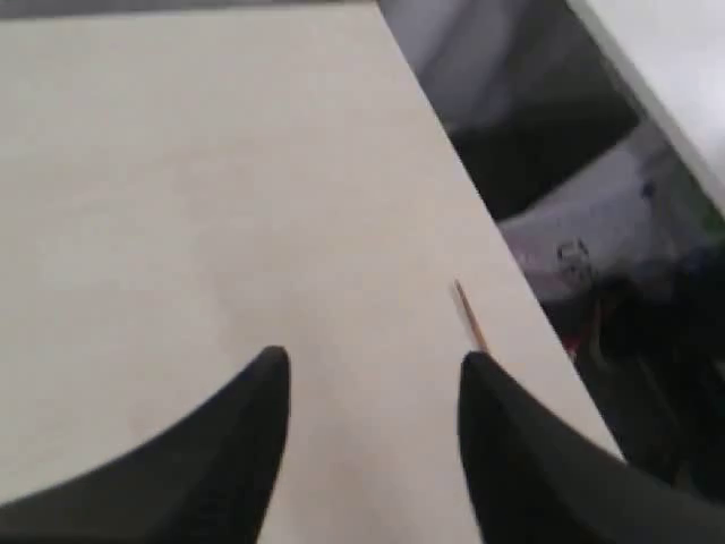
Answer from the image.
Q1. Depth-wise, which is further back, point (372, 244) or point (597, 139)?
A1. point (597, 139)

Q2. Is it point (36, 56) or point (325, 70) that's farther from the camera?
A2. point (325, 70)

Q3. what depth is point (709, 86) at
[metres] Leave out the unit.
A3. 0.785

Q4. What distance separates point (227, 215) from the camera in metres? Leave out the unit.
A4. 0.477

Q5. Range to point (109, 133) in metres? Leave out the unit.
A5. 0.473

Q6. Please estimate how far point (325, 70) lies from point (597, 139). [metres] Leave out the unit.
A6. 1.473

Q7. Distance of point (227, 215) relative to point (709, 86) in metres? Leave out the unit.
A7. 0.703

